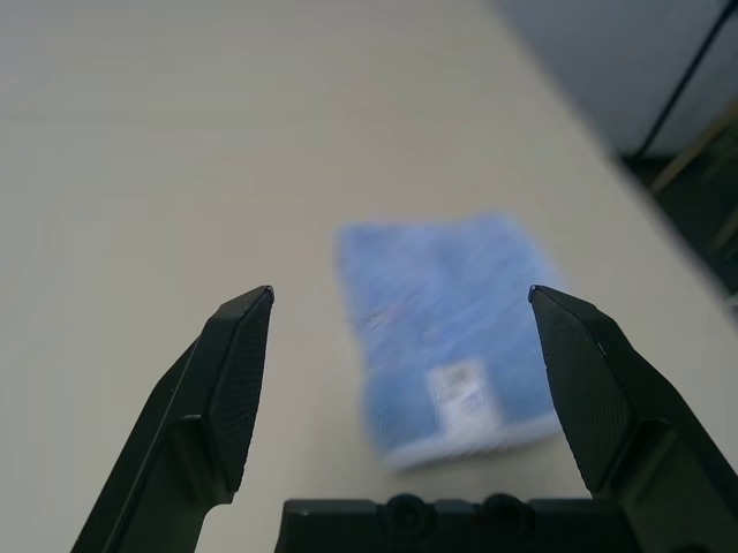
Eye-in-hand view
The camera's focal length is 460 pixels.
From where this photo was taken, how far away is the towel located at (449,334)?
30.3 cm.
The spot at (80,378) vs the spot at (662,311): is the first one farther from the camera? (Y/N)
N.
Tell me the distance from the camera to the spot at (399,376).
28.1 cm.
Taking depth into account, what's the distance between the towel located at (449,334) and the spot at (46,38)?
57.5 cm.
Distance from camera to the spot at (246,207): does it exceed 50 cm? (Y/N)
N.
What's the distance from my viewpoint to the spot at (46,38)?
52.5 cm.
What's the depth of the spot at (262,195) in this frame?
35.9 cm.
